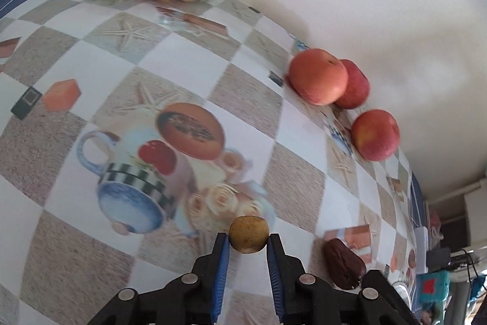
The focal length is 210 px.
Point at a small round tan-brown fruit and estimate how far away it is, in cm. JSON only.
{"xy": [248, 232], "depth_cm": 11.5}
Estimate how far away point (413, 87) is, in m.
0.284
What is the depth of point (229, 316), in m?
0.119
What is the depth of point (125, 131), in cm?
11.5
